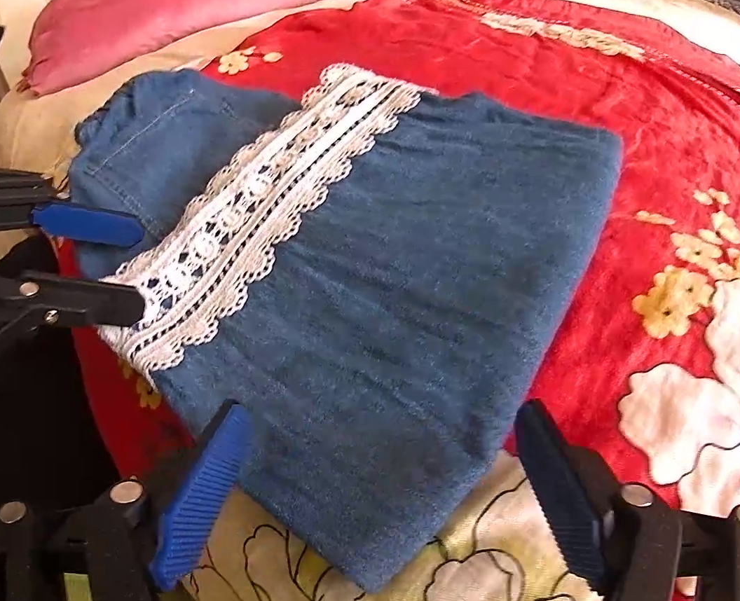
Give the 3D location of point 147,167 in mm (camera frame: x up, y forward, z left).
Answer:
(81, 232, 137)

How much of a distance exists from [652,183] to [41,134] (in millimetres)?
642

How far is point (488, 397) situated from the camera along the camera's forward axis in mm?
139

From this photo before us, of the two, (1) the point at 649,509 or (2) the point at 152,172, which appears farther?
(2) the point at 152,172

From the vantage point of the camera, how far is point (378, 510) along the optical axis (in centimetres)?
12.3

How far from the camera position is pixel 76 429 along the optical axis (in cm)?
21.0

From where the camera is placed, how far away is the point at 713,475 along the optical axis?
109 mm

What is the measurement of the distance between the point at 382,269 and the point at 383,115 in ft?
0.310

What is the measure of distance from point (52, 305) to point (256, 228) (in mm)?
96

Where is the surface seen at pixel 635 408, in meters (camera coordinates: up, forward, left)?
(-0.039, 0.133, -0.097)

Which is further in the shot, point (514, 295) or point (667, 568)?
point (514, 295)

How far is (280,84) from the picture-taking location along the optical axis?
1.077 ft

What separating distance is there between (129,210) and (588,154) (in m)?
0.248

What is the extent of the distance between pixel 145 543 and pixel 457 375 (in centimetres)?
11.2

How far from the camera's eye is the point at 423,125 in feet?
0.689

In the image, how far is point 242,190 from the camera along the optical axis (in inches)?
7.80

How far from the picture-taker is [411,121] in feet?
0.695

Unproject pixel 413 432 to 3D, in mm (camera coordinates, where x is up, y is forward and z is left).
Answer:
(-43, 137, -14)

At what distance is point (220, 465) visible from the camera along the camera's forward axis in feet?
0.321

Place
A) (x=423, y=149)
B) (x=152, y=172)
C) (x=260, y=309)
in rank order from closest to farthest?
1. (x=260, y=309)
2. (x=423, y=149)
3. (x=152, y=172)

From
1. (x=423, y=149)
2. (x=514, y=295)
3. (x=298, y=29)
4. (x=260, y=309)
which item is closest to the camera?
(x=514, y=295)

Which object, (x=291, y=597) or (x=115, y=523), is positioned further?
(x=291, y=597)

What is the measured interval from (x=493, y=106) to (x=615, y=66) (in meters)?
0.229
